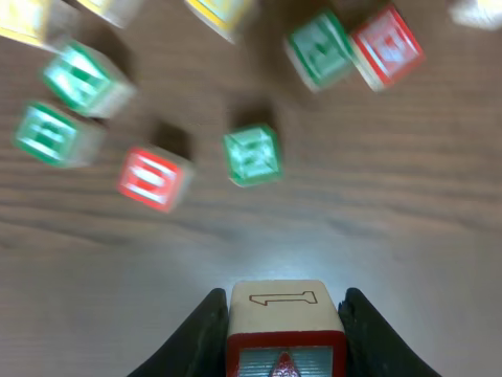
Query: If the cube at (x=387, y=48) were spun around to face directly toward the green block at (x=250, y=145), which side of the picture would it be facing, left or right?
Result: left
Query: Does the left half of the photo contain more or less of the cube at (x=387, y=48) than the right half?
Result: less
